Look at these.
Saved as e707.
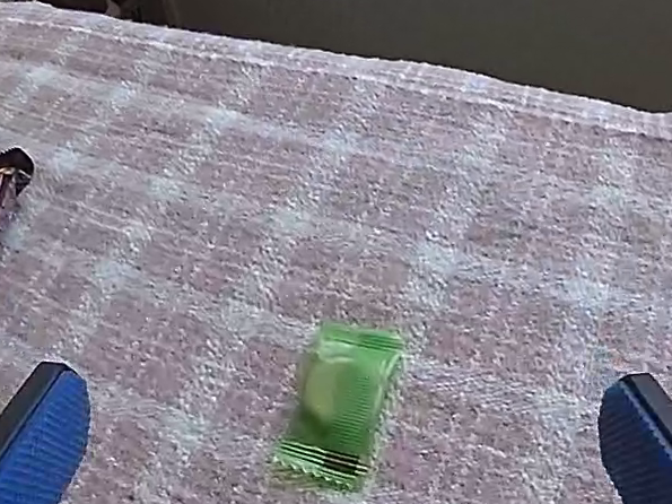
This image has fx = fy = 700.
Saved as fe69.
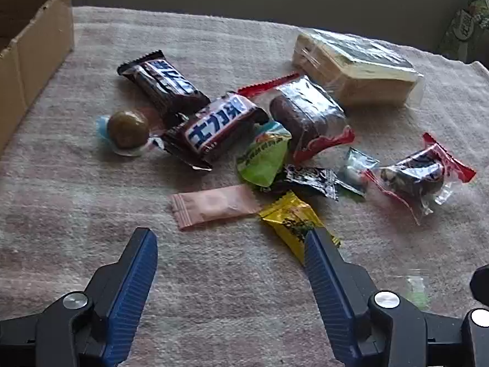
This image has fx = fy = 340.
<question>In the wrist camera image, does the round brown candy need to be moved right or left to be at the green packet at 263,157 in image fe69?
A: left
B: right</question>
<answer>B</answer>
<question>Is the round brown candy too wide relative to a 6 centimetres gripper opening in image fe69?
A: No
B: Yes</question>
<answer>A</answer>
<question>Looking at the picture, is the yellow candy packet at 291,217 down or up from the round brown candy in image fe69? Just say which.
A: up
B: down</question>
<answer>B</answer>
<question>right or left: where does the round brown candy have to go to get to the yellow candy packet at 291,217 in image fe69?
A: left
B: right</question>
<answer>B</answer>
